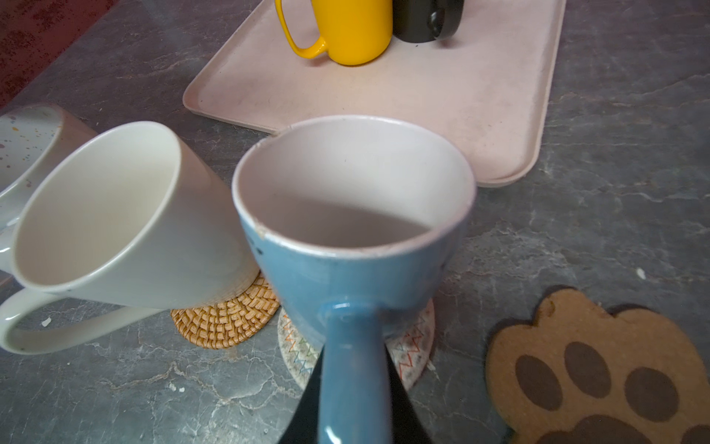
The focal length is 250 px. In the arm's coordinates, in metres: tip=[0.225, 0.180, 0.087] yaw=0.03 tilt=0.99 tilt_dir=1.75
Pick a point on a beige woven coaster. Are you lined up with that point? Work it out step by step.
Beige woven coaster: pixel (412, 352)
Going straight down, the gripper lands at: (374, 359)
Gap right in the picture: about 0.024 m
Gap up in the picture: about 0.003 m
Picture right, in the arm's axes = (cos(yaw), sin(yaw)) = (cos(0.03), sin(0.03)) = (1.000, 0.030)
Picture up, in the arm's axes = (-sin(yaw), cos(yaw)) = (-0.030, 1.000)
Move = gap right * picture right + gap up * picture up = 0.024 * (1.000, 0.030) + 0.003 * (-0.030, 1.000) = (0.024, 0.004) m
Target = tip + move = (0.225, 0.180) + (0.024, 0.004) = (0.249, 0.184) m
Distance to move = sqrt(0.024^2 + 0.004^2) = 0.024 m
Lined up (within 0.02 m)? 0.024 >= 0.02, so no
